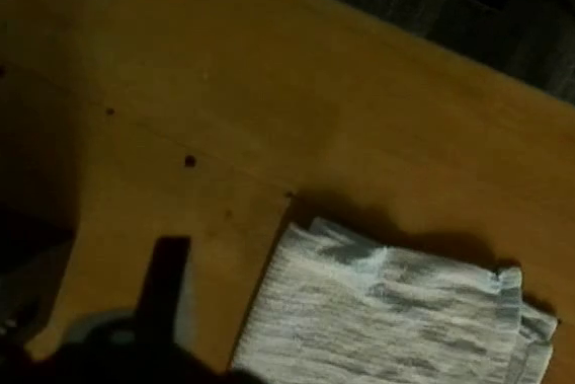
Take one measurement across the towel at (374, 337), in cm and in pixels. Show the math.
Real size: about 21.0 cm
Endpoints: (251, 307), (540, 378)
Size in the image = sqrt((540 - 251)^2 + (378 - 307)^2) = 298 px
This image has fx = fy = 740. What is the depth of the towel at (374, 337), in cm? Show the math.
Depth = focal length * real size / size in the image = 740 * 21.0 / 298 = 52.1 cm
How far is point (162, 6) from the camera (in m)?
0.535
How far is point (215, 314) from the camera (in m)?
0.560
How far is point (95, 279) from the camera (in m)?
0.568
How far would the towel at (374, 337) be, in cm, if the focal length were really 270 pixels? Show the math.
Depth = focal length * real size / size in the image = 270 * 21.0 / 298 = 19.0 cm
